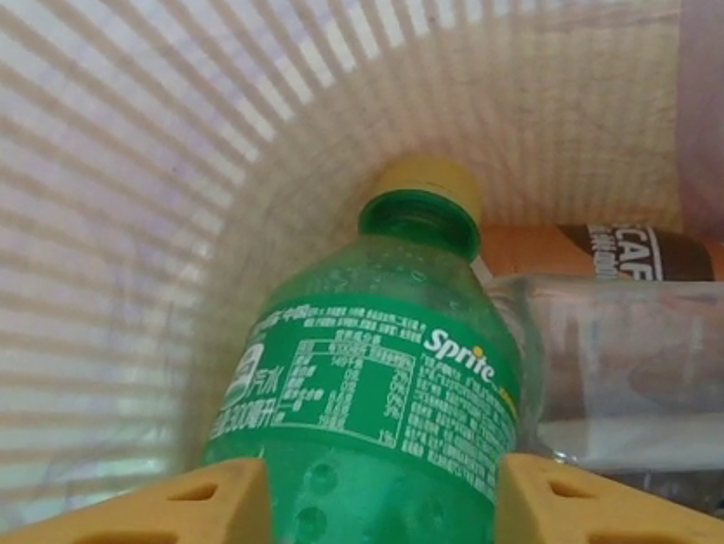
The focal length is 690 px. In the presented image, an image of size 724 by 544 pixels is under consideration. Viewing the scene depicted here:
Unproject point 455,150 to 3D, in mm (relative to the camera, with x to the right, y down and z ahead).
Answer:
(26, -34, 191)

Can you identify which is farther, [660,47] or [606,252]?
[606,252]

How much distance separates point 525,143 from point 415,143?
0.034 meters

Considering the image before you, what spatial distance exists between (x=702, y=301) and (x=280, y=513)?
146mm

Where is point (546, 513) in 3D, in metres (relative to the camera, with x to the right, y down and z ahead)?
(0.020, 0.026, 0.075)

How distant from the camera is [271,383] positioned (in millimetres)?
125

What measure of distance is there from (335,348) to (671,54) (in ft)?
0.330

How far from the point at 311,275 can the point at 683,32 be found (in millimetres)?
94

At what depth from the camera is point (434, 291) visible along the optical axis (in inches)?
5.35

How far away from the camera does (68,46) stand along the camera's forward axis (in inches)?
3.77

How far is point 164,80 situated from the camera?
0.372 feet

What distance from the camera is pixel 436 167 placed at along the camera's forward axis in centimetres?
17.9

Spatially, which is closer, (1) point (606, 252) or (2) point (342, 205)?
(2) point (342, 205)

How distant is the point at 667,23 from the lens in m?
0.139

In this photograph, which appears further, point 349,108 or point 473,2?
point 349,108

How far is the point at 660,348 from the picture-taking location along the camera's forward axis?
7.46 inches

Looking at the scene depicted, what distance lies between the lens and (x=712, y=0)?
0.433 feet

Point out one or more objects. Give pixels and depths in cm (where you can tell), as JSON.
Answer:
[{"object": "green Sprite bottle", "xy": [384, 384], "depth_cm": 11.9}, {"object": "bin", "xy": [89, 89]}, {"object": "brown-labelled bottle", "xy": [645, 251], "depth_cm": 21.5}]
